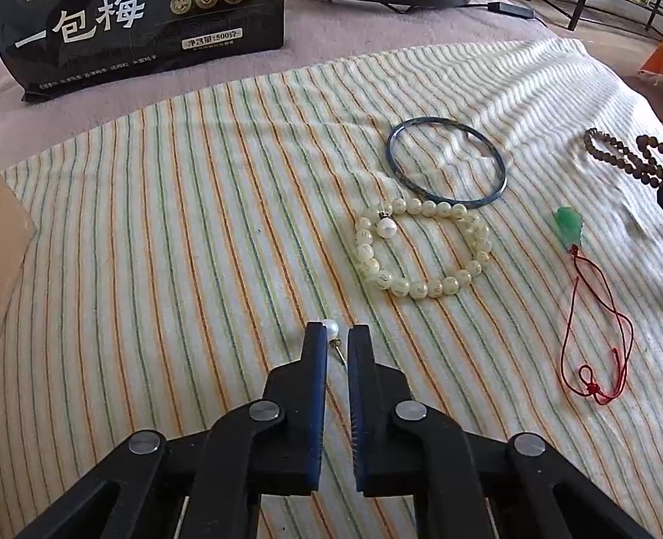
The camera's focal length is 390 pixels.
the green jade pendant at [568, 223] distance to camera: 184 millimeters
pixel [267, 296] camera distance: 155 millimeters
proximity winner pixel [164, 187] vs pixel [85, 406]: Pixel [85, 406]
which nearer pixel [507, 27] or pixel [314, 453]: Pixel [314, 453]
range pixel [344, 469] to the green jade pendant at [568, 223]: 169 millimeters
